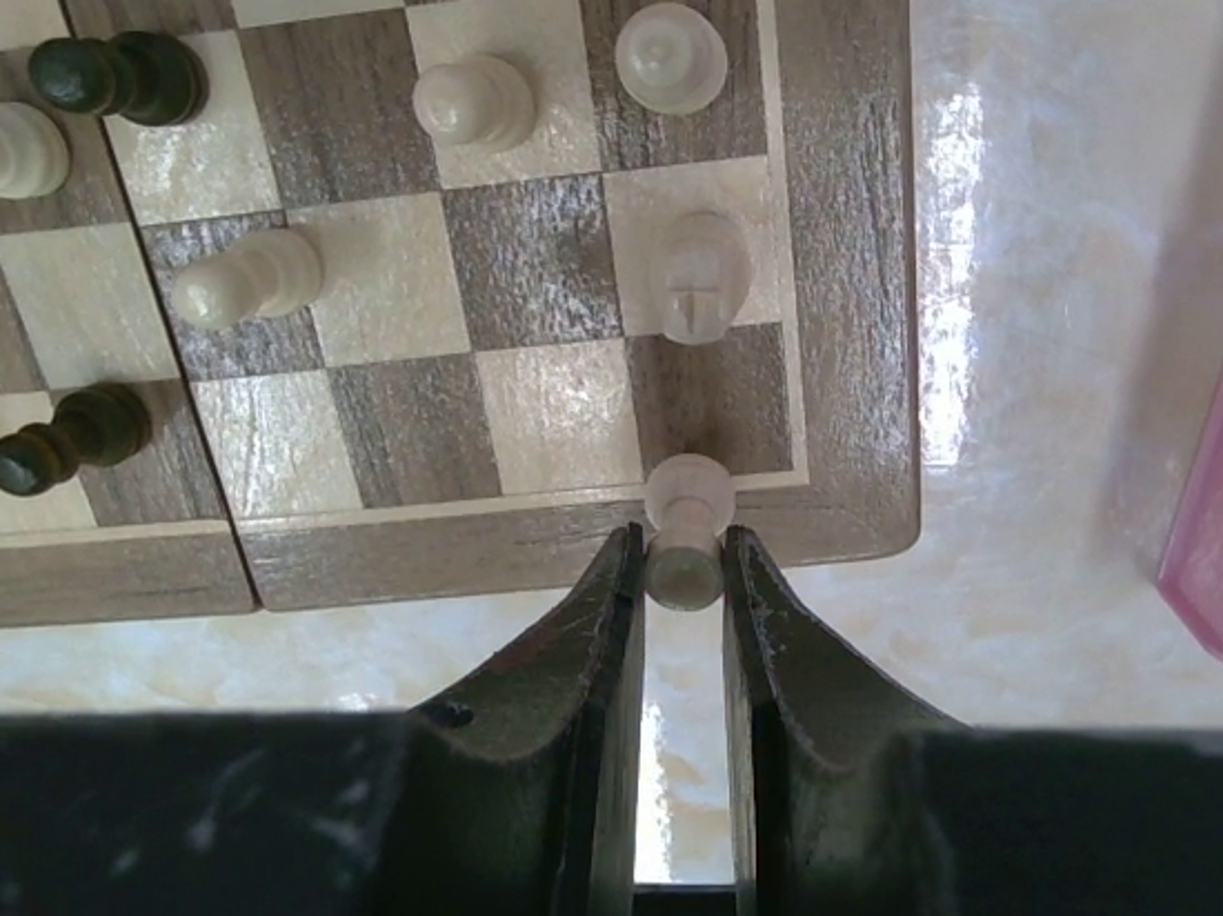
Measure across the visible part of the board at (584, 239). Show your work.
Actual span ≈ 14.4 cm
Endpoints: (143, 249), (910, 233)
Span in pixels = sqrt((910 - 143)^2 + (249 - 233)^2) = 767 px
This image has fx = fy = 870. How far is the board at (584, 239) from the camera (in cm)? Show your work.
Depth = focal length * actual span / span in pixels = 870 * 14.4 / 767 = 16.3 cm
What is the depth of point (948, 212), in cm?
18.2
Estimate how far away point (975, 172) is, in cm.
17.9
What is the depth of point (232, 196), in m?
0.16
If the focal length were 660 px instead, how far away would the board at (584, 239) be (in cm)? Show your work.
Depth = focal length * actual span / span in pixels = 660 * 14.4 / 767 = 12.4 cm
